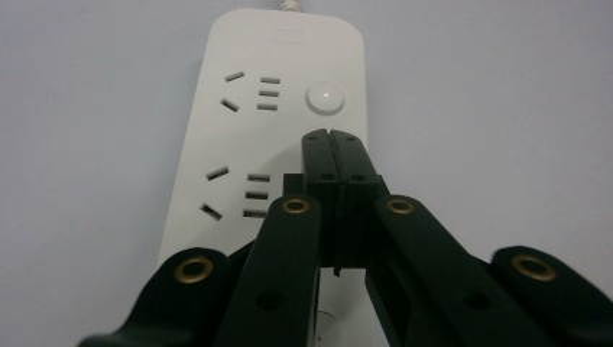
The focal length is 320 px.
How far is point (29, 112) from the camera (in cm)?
14.6
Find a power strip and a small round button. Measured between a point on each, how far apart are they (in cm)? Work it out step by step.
Power strip: pixel (282, 88), depth ≈ 12.7 cm
Small round button: pixel (324, 93), depth ≈ 12.6 cm
Difference in the image plane ≈ 1.7 cm
Depth difference = 12.7 - 12.6 = 0.1 cm
Straight-line distance = √(difference in the image plane² + depth difference²) = √(1.7² + 0.1²) = 1.7 cm
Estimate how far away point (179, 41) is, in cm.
16.9
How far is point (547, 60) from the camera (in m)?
0.186
